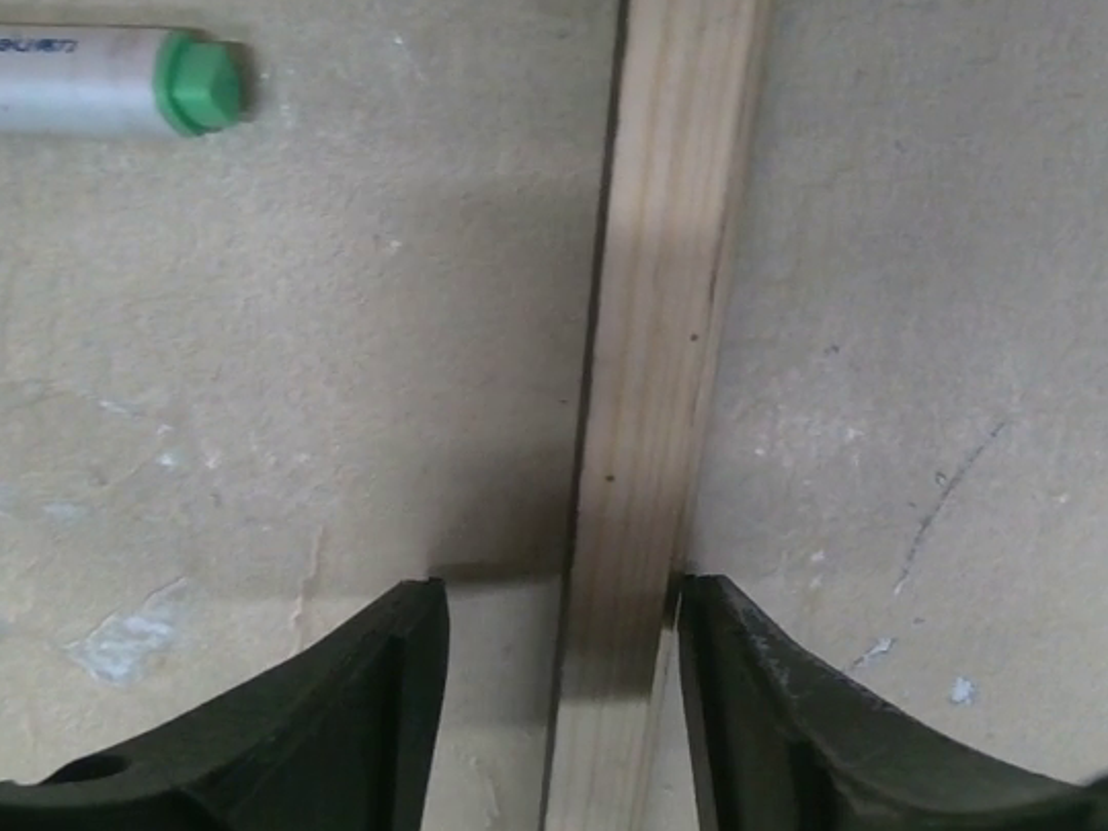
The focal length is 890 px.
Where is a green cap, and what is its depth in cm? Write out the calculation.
Pixel: (198, 78)
Opposite edges: (199, 42), (199, 134)
Apparent span = 134 - 42 = 92 px
Physical span ≈ 1.1 cm
Depth = focal length · physical span / apparent span = 890 · 1.1 / 92 = 10.6 cm
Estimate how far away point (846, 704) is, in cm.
8.9
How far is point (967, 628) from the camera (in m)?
0.165
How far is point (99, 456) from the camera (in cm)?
14.1
